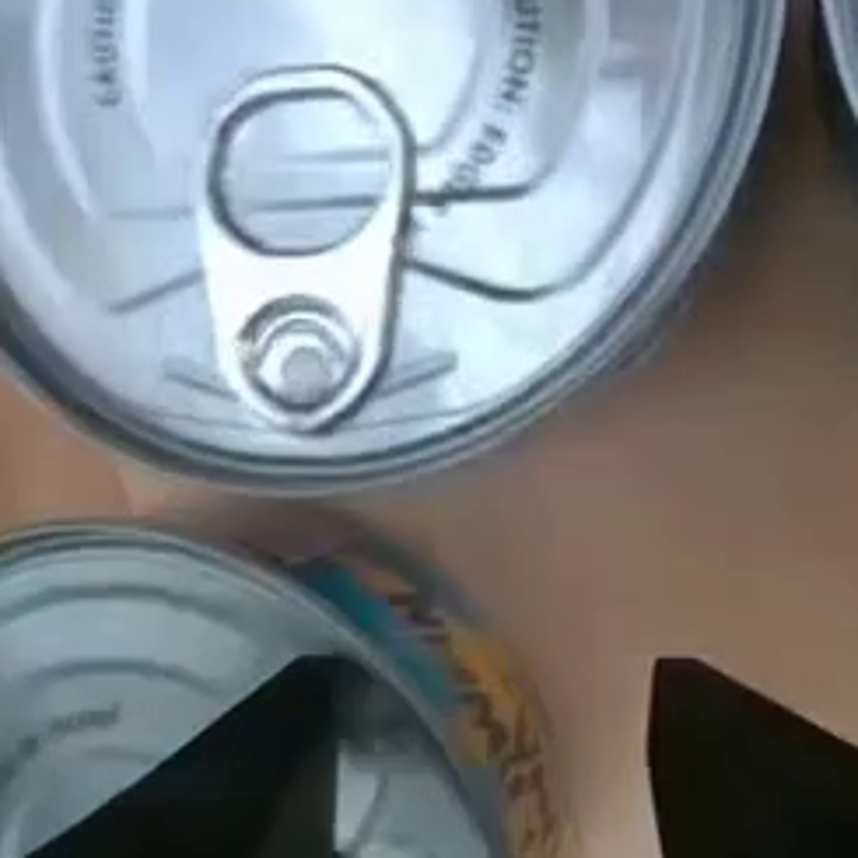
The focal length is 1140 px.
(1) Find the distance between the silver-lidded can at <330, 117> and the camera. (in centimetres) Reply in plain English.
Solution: The z-distance from the camera to the silver-lidded can at <330, 117> is 10 cm.
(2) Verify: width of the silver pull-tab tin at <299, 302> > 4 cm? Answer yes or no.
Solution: No.
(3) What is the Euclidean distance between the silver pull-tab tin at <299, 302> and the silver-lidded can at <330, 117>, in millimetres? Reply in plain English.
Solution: Measured in 3D, the distance from the silver pull-tab tin at <299, 302> to the silver-lidded can at <330, 117> is 17 mm.
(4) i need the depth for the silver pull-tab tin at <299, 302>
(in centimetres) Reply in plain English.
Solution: Seen from the camera, the silver pull-tab tin at <299, 302> lies at a depth of 10 cm.
